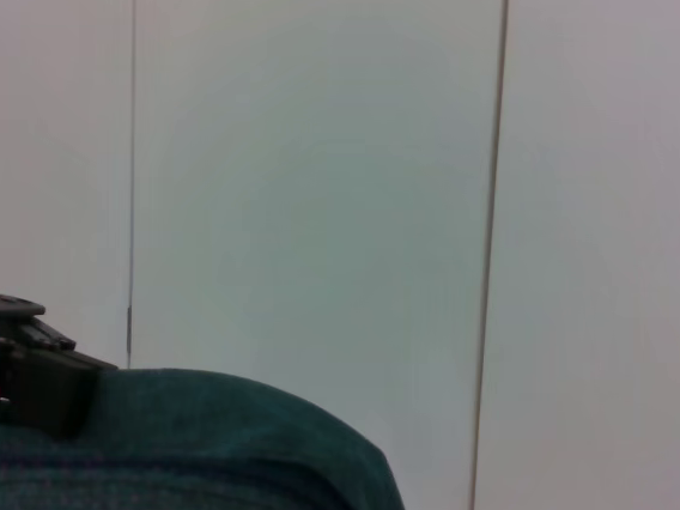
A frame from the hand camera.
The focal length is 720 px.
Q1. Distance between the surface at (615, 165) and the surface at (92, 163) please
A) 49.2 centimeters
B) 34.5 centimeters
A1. A

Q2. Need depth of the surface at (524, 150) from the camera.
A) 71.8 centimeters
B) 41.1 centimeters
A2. B

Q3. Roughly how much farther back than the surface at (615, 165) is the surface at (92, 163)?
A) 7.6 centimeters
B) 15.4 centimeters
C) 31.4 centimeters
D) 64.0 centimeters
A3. C

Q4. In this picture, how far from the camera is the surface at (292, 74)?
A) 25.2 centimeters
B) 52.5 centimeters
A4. B

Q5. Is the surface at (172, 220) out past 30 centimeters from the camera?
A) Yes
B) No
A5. A

